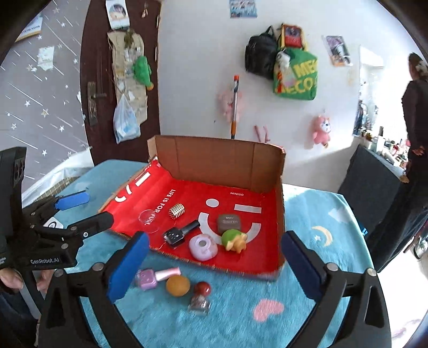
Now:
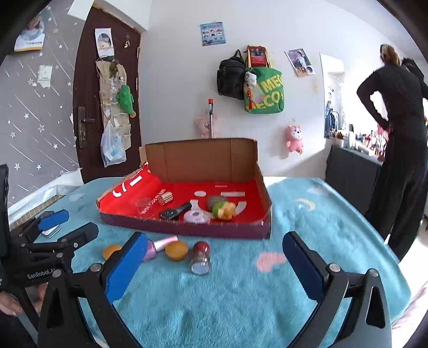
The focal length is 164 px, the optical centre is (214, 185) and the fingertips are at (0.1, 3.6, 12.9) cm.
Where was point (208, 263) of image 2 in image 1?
[207, 307]
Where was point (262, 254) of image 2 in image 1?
[262, 300]
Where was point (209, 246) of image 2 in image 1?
[211, 286]
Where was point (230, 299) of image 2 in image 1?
[221, 344]
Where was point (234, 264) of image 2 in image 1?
[232, 308]
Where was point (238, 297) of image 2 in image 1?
[228, 343]
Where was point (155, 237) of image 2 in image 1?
[156, 261]
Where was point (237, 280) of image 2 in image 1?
[232, 326]
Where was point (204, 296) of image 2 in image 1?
[198, 337]
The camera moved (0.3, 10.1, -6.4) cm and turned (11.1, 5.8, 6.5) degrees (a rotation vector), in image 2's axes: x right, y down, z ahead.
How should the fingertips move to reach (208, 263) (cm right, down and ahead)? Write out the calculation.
Match in image 1: (207, 307)
Lens distortion: too large to triangulate
Estimated depth ≈ 20.7 cm
Right of the camera ≈ -0.8 cm
Down from the camera ≈ 10.7 cm
From the fingertips = (right, down, depth) - fingertips = (-0.8, 10.7, 20.7) - (0.1, 3.6, 12.9) = (-0.9, 7.1, 7.8) cm
Between the fingers? no
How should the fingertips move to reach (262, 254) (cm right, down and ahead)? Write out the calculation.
Match in image 1: (262, 300)
Lens distortion: too large to triangulate
Estimated depth ≈ 23.9 cm
Right of the camera ≈ 7.6 cm
Down from the camera ≈ 10.9 cm
From the fingertips = (right, down, depth) - fingertips = (7.6, 10.9, 23.9) - (0.1, 3.6, 12.9) = (7.5, 7.3, 11.0) cm
Between the fingers? no
